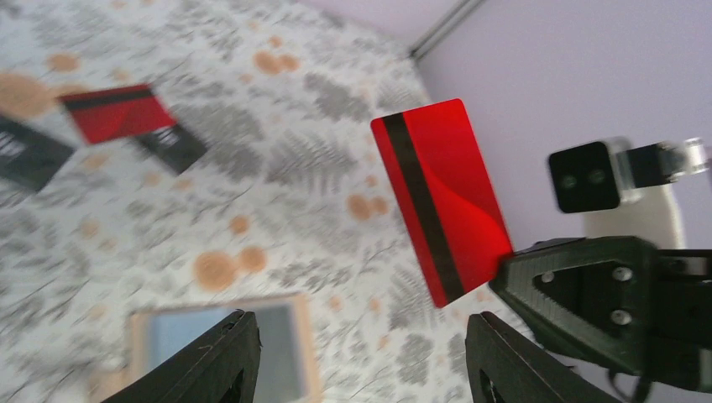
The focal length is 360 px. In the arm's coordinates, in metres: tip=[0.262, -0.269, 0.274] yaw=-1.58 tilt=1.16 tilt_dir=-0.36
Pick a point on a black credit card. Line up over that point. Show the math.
Black credit card: pixel (33, 154)
Going straight down, the gripper lands: below the image
Error right in the image ≈ -0.138 m
Error up in the image ≈ 0.170 m
Image right, in the arm's axes = (cos(yaw), sin(yaw)) = (cos(-1.58), sin(-1.58)) = (-0.009, -1.000)
Image up, in the arm's axes = (-sin(yaw), cos(yaw)) = (1.000, -0.009)
Move = error right × image right + error up × image up = -0.138 × (-0.009, -1.000) + 0.170 × (1.000, -0.009) = (0.171, 0.136) m
Target = tip + move = (0.262, -0.269) + (0.171, 0.136) = (0.433, -0.133) m
Distance to move = √(0.171² + 0.136²) = 0.218 m
Lined up already (within 0.02 m)? 0.218 ≥ 0.02, so no
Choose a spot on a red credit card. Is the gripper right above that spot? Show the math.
Red credit card: pixel (426, 142)
Going straight down, the gripper lands: below the image
Error right in the image ≈ 0.035 m
Error up in the image ≈ 0.088 m
Image right, in the arm's axes = (cos(yaw), sin(yaw)) = (cos(-1.58), sin(-1.58)) = (-0.009, -1.000)
Image up, in the arm's axes = (-sin(yaw), cos(yaw)) = (1.000, -0.009)
Move = error right × image right + error up × image up = 0.035 × (-0.009, -1.000) + 0.088 × (1.000, -0.009) = (0.088, -0.036) m
Target = tip + move = (0.262, -0.269) + (0.088, -0.036) = (0.350, -0.305) m
Distance to move = √(0.088² + (-0.036)²) = 0.095 m
Lined up (within 0.02 m)? 0.095 ≥ 0.02, so no
